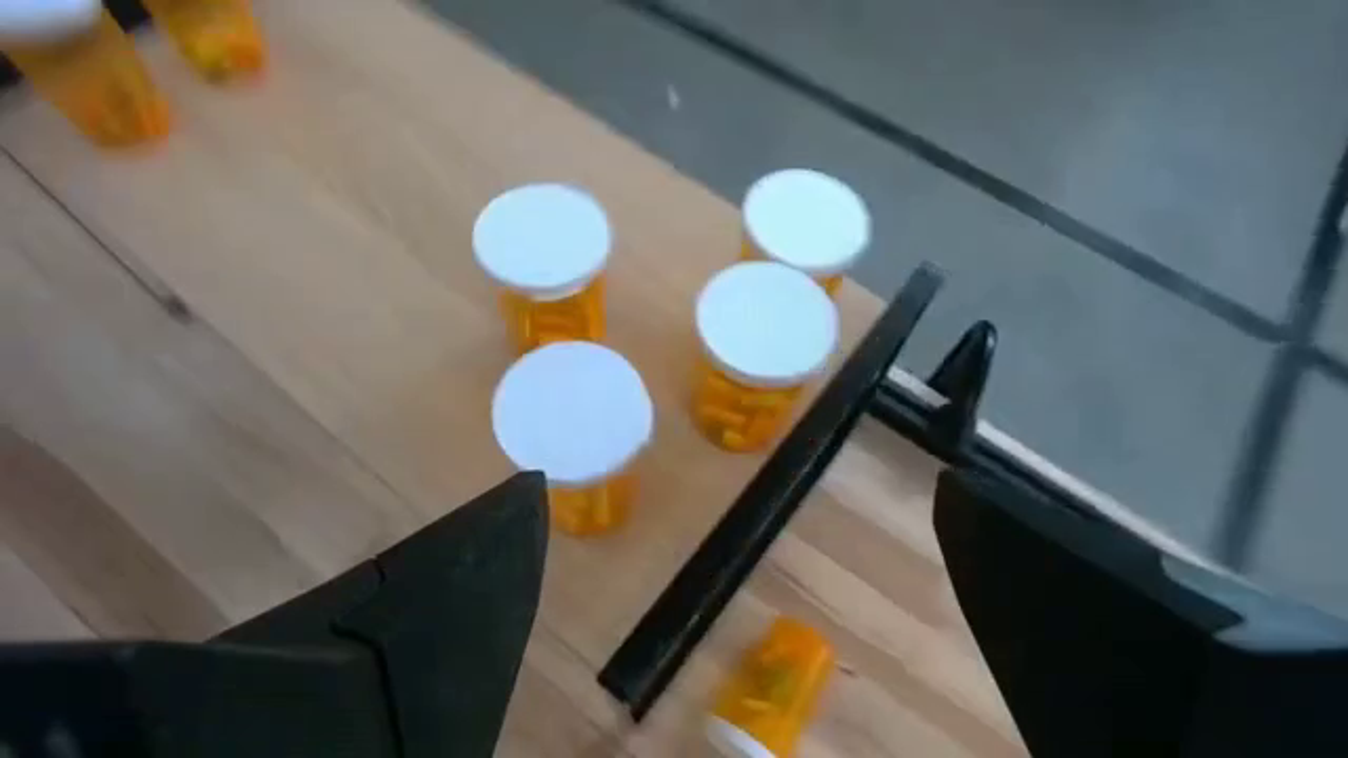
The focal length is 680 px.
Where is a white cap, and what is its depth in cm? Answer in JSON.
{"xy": [573, 411], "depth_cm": 19.5}
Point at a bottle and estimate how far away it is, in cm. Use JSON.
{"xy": [68, 45], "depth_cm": 26.9}
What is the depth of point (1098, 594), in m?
0.070
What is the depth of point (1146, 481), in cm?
125.8
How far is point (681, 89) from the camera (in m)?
1.640
